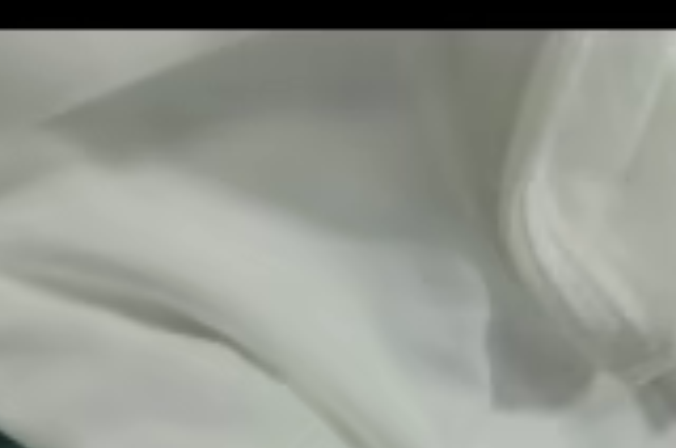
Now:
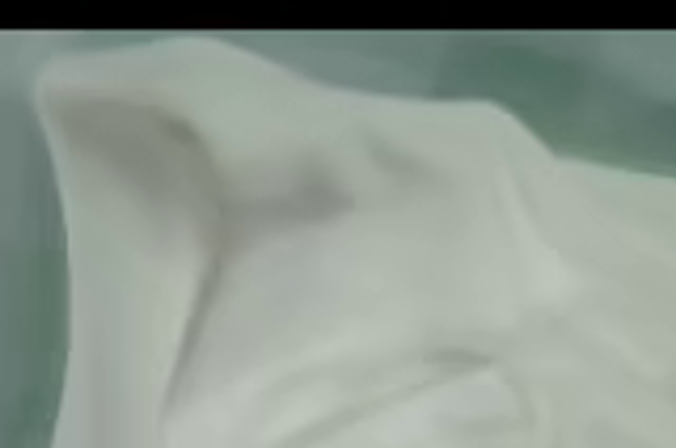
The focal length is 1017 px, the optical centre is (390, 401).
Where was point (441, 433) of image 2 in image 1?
out of view
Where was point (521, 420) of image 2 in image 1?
out of view
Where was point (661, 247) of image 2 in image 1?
out of view
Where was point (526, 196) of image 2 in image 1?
out of view
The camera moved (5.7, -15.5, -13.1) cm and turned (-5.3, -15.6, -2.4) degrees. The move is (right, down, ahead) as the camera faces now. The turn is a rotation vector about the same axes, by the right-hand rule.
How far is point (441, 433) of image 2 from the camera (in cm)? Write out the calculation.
In image 1: out of view, so can't triangulate
Depth by eye ~ 27.0 cm
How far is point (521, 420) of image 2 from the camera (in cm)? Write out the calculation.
In image 1: out of view, so can't triangulate
Depth by eye ~ 28.1 cm
